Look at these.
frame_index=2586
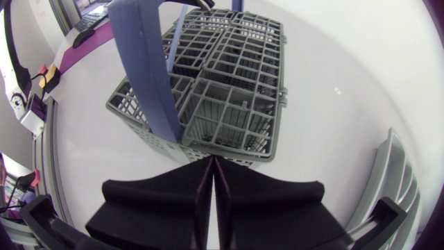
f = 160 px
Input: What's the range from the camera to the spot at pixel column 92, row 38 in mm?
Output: Maybe 439 millimetres.
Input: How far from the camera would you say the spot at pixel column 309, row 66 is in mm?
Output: The spot at pixel column 309, row 66 sits about 326 millimetres away.
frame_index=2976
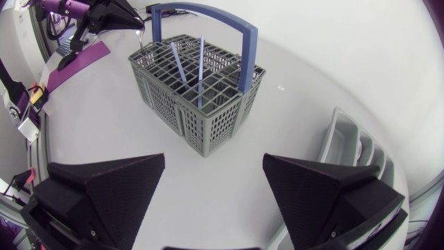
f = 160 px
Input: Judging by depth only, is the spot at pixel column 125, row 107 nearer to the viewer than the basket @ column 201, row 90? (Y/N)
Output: N.
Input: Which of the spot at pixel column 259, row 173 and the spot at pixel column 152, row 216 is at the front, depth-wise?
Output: The spot at pixel column 152, row 216 sits closer.
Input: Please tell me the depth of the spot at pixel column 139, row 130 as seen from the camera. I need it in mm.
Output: Maybe 298 millimetres.
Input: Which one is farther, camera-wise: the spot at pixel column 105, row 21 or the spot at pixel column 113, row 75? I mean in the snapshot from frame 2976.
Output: Probably the spot at pixel column 113, row 75.
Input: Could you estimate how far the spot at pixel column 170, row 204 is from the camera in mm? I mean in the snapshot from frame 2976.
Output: Depth: 217 millimetres.
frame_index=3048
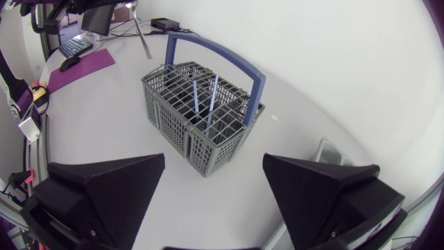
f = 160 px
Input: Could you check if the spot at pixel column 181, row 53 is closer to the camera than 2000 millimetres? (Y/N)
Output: Y.
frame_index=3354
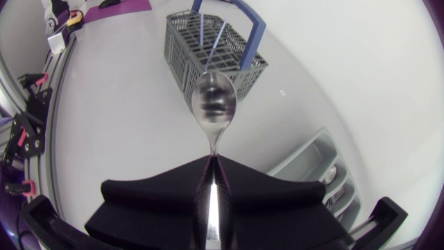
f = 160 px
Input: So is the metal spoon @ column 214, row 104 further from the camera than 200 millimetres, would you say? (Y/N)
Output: N.
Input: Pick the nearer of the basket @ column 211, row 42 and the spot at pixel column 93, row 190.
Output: Closer: the spot at pixel column 93, row 190
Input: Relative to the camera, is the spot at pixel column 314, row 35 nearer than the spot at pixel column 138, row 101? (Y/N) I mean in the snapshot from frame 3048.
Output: N.
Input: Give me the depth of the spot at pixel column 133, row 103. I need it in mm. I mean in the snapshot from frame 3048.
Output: 406 millimetres from the camera.
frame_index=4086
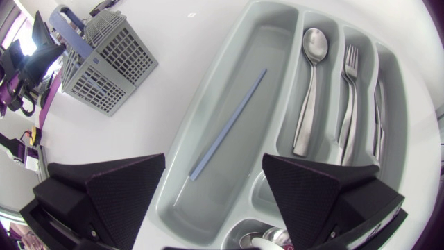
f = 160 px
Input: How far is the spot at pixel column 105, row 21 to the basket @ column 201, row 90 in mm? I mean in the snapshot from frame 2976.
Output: I'd say 196 millimetres.
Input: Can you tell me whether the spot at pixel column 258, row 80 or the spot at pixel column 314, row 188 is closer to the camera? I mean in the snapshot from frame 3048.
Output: It's the spot at pixel column 314, row 188.
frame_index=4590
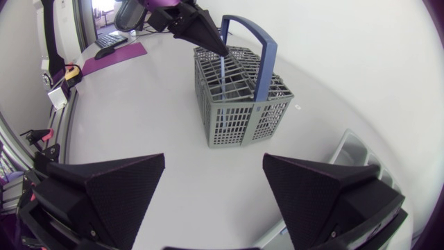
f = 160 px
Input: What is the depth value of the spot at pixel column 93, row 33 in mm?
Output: It's about 2867 millimetres away.
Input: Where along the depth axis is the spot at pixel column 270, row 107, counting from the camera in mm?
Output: About 245 millimetres.
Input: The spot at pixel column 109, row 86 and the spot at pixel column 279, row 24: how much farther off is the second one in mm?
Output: The spot at pixel column 279, row 24 is 187 millimetres farther back.
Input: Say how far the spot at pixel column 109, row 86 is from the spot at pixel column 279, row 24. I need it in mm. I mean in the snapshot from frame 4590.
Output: Looks like 775 millimetres.
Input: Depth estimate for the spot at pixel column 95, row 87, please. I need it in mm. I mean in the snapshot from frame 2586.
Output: About 295 millimetres from the camera.
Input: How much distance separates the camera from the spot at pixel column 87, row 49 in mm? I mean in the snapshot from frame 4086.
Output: The spot at pixel column 87, row 49 sits about 153 millimetres away.
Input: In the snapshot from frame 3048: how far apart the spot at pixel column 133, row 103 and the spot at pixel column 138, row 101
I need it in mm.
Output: About 17 millimetres.
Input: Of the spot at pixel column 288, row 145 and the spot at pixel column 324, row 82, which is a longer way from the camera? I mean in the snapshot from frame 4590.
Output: the spot at pixel column 324, row 82
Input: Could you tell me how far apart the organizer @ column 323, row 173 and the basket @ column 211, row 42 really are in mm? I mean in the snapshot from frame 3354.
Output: Just about 358 millimetres.
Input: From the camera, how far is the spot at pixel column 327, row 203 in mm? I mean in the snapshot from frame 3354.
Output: 281 millimetres, roughly.
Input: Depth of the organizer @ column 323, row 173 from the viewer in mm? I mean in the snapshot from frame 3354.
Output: About 269 millimetres.
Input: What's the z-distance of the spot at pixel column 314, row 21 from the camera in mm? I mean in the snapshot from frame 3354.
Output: The spot at pixel column 314, row 21 sits about 489 millimetres away.
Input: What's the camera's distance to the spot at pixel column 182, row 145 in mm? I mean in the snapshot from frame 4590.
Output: The spot at pixel column 182, row 145 sits about 304 millimetres away.
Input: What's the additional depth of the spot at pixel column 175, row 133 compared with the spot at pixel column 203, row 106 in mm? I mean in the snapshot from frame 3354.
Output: It's 198 millimetres deeper.
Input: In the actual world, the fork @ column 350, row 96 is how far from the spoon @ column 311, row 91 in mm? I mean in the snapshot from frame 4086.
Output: Around 65 millimetres, point to point.
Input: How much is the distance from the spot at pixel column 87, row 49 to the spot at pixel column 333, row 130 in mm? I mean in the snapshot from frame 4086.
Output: Looks like 331 millimetres.
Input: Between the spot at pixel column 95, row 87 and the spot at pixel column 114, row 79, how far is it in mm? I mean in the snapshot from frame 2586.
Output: roughly 60 millimetres
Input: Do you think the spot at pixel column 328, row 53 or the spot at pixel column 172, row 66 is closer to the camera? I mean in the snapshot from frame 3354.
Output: The closer one is the spot at pixel column 172, row 66.
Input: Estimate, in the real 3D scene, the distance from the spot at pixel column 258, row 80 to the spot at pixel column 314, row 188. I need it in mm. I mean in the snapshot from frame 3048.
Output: Roughly 166 millimetres in a straight line.
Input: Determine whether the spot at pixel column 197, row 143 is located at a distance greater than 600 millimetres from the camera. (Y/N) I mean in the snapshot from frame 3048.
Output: N.
